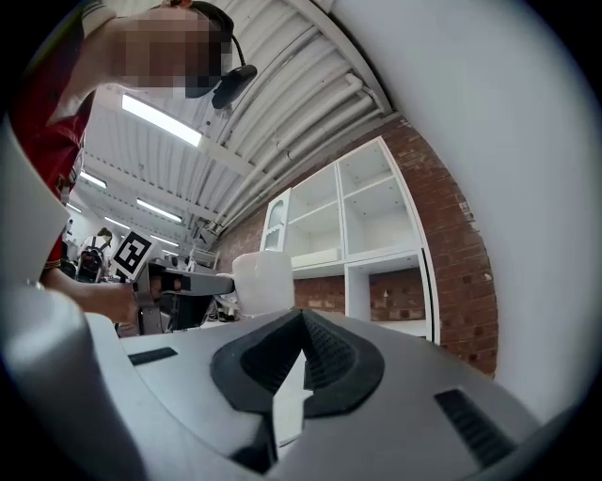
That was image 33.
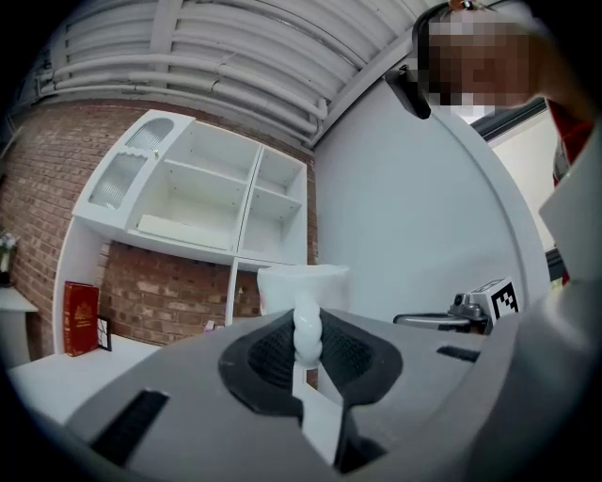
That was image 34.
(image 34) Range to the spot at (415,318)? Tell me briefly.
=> Close to 159 mm.
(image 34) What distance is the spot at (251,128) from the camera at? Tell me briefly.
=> The camera is 1244 mm from the spot at (251,128).
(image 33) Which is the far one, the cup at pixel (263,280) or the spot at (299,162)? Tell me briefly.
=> The spot at (299,162) is farther.
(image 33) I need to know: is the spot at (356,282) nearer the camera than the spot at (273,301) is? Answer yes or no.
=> No.
